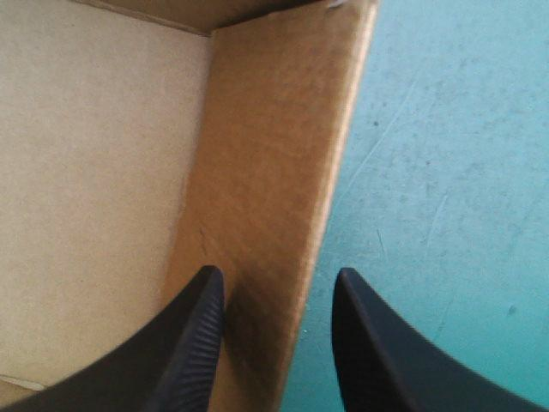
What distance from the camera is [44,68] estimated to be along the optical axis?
182 mm

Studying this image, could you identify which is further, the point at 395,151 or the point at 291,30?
the point at 395,151

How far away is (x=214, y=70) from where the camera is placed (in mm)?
180

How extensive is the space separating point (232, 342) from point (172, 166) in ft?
0.31

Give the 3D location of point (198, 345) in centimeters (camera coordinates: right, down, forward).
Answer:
(-1.6, 3.3, 8.9)

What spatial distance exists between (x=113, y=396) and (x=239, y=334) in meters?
0.06

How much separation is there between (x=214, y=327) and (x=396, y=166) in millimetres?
131

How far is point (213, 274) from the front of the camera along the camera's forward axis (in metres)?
0.11

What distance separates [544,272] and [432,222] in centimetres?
6.4

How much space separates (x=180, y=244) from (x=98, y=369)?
119mm

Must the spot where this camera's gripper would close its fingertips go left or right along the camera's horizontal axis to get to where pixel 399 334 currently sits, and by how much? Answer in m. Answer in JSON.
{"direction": "right", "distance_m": 0.024}

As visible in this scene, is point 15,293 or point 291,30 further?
point 15,293

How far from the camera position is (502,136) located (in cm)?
20.6

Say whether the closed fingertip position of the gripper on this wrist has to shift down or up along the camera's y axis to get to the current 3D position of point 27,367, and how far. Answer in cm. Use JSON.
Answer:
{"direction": "down", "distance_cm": 5.3}

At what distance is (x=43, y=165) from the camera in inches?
7.34

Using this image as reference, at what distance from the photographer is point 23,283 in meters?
0.19

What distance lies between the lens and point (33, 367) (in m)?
0.20

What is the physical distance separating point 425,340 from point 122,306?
15.6 cm

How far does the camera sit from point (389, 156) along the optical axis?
0.20 meters

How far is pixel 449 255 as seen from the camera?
0.21 meters

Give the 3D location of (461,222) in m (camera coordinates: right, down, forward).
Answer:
(0.093, 0.018, 0.210)

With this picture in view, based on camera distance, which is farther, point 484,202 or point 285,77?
point 484,202

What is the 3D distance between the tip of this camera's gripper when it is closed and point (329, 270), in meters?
0.09

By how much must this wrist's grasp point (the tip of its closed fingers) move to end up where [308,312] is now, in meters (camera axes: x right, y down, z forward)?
(0.016, 0.030, 0.089)

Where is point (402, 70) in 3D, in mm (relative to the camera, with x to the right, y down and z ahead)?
(60, -54, 199)
